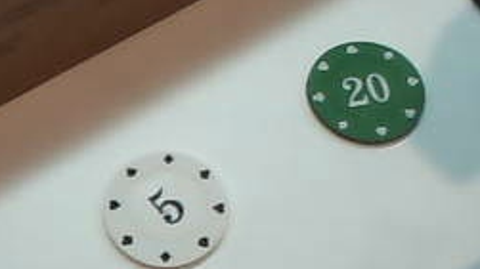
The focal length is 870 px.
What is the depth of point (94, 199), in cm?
26.6
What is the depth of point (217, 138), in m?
0.277
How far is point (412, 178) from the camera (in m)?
0.272
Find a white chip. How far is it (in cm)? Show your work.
Pixel: (165, 205)
Endpoints: (104, 210), (228, 210)
Span in the image = 228 - 104 = 124 px
True span ~ 3.8 cm
Depth = focal length * true span / span in the image = 870 * 3.8 / 124 = 26.7 cm
